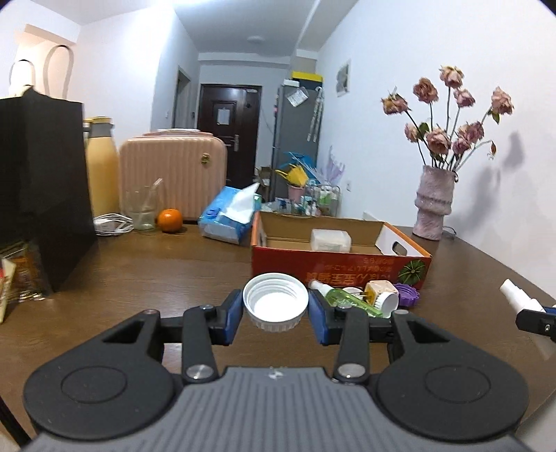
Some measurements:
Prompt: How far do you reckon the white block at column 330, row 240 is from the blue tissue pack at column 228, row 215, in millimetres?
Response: 230 millimetres

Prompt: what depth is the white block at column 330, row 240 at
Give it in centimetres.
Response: 56.8 centimetres

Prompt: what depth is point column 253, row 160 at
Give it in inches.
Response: 189.1 inches

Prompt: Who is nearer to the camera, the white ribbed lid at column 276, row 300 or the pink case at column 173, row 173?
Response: The white ribbed lid

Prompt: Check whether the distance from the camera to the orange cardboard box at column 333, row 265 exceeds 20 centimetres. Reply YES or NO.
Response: YES

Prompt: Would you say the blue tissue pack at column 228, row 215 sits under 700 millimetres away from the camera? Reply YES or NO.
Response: YES

